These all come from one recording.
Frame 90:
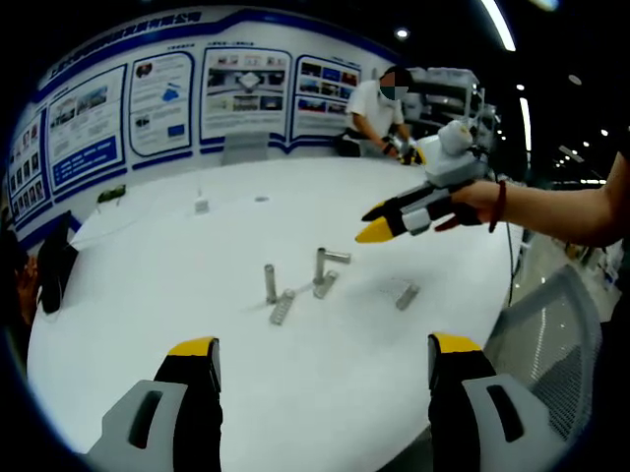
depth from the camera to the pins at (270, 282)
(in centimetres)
24.5 cm

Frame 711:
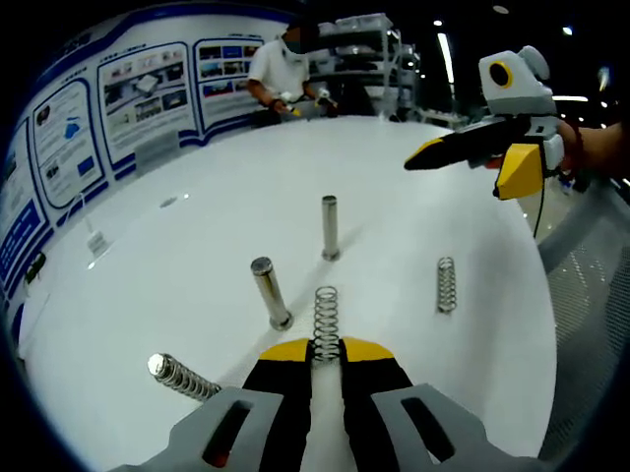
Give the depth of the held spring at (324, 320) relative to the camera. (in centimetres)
14.1 cm

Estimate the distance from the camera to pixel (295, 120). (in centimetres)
127.4 cm

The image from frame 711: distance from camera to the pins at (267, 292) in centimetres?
11.2 cm

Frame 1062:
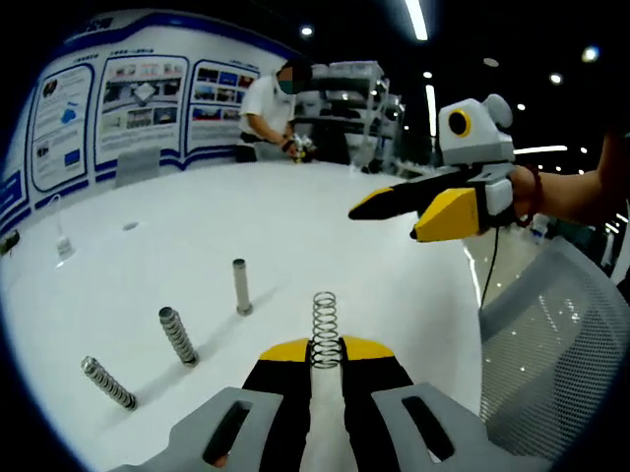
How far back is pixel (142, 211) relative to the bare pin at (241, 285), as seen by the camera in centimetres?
19.9 cm

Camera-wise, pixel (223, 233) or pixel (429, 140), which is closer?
pixel (223, 233)

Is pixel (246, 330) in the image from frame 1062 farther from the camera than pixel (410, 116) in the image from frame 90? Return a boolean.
false

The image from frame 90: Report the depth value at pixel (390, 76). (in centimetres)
111.6 cm

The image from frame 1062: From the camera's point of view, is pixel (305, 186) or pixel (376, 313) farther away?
pixel (305, 186)

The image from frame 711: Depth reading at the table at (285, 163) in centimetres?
43.2 cm

